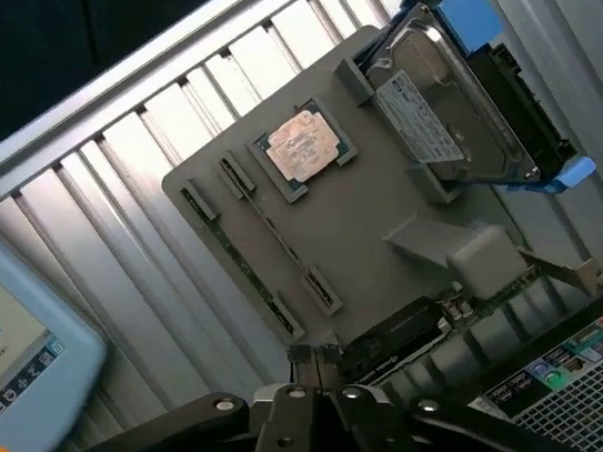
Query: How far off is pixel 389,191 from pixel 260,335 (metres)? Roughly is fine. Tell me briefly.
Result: A straight line from pixel 260,335 to pixel 389,191 would be 0.16 meters long.
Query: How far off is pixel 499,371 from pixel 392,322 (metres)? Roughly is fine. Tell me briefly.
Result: A straight line from pixel 392,322 to pixel 499,371 would be 0.11 meters long.
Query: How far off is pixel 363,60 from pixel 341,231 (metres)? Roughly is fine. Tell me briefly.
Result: A straight line from pixel 341,231 to pixel 363,60 would be 0.13 meters long.
